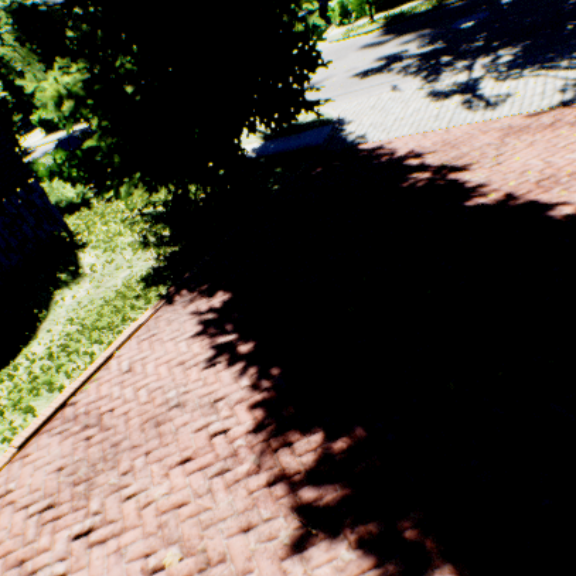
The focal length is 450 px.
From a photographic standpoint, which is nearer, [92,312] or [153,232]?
[92,312]

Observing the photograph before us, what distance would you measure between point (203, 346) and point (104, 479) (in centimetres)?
209

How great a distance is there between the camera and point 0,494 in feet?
15.1

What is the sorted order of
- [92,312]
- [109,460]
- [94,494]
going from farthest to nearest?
[92,312], [109,460], [94,494]

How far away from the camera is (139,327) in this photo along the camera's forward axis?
6.85 meters

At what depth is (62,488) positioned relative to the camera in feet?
14.4

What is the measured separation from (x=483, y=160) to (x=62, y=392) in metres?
7.86

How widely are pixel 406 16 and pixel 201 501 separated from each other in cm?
2290

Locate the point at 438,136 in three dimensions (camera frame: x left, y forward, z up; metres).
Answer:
(-3.20, 10.48, 3.22)

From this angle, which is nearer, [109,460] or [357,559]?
[357,559]

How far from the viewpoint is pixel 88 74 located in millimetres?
8385

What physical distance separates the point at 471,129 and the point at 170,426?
29.0 feet

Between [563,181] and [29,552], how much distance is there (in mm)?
7985

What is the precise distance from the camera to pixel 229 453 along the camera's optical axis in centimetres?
416

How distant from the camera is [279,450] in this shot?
13.2 ft

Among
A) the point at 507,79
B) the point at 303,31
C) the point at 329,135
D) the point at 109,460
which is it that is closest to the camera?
the point at 109,460

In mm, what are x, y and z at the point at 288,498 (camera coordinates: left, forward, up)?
(11, 3566, -1735)

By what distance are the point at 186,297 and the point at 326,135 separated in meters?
7.72

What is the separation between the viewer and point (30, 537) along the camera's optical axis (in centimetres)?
397

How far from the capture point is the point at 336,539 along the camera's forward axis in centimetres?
316

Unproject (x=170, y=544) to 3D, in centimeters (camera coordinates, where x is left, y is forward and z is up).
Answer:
(98, 350, -213)

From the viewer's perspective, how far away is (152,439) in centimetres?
464

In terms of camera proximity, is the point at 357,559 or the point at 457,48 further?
the point at 457,48
